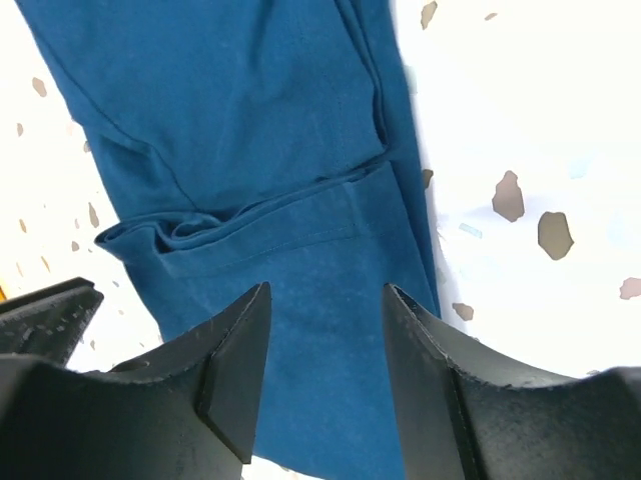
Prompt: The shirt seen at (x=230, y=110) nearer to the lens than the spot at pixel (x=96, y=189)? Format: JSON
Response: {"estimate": true}

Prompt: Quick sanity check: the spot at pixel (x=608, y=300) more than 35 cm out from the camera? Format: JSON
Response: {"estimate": false}

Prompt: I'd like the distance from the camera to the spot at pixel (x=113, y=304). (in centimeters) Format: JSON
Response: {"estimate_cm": 36.2}

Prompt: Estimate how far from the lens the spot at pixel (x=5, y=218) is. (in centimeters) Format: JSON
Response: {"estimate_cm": 41.1}

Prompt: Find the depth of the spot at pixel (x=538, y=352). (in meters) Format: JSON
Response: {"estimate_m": 0.177}

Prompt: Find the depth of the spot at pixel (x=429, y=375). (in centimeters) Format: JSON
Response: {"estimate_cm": 7.9}

